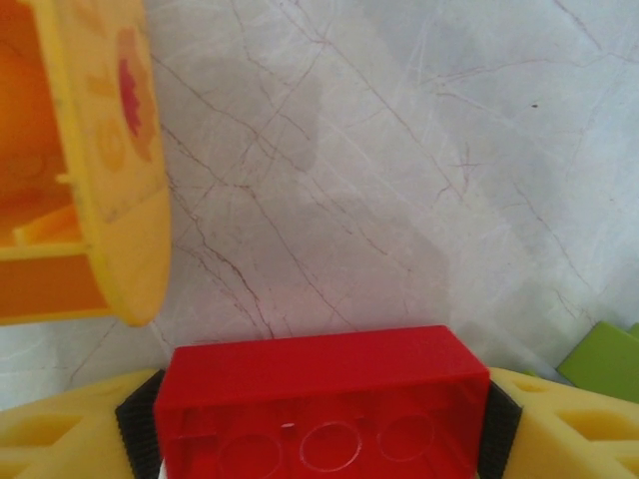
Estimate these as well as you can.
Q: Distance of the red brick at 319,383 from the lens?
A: about 7.5 centimeters
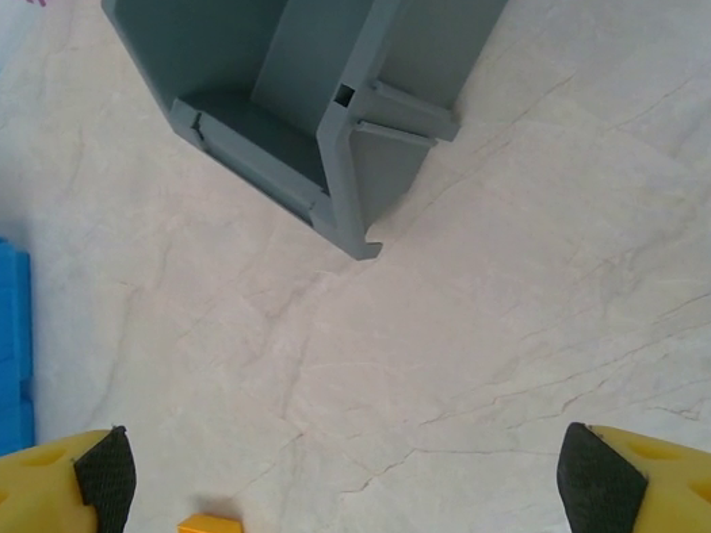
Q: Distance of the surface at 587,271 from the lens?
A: about 26.3 centimeters
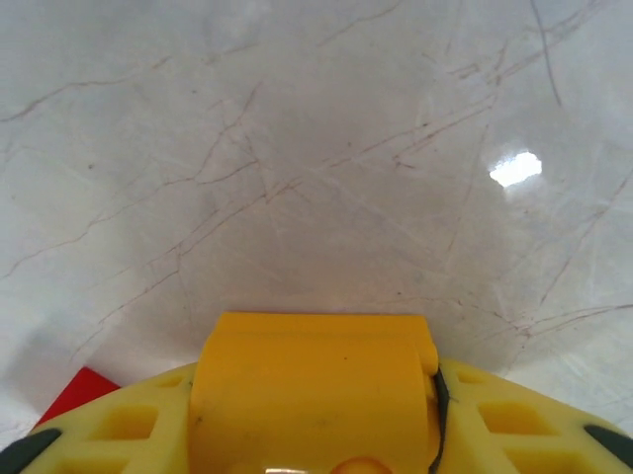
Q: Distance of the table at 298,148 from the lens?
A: about 7.3 centimeters
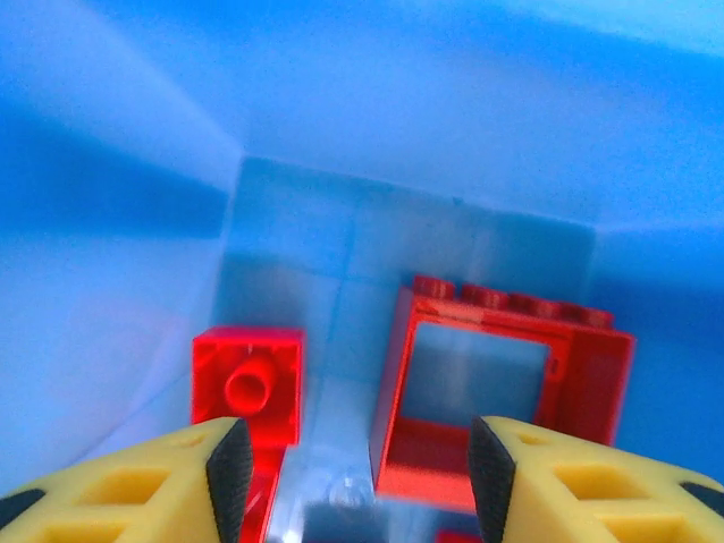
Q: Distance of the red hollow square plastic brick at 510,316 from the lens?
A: about 12.6 centimeters
